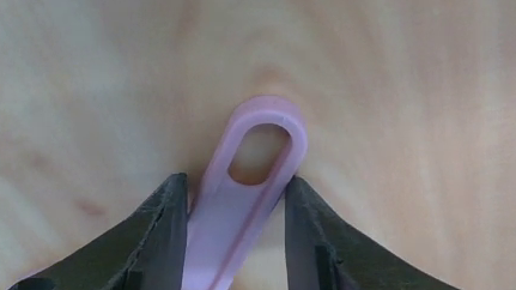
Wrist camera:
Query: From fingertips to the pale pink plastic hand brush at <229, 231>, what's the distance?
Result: ~1.5 cm
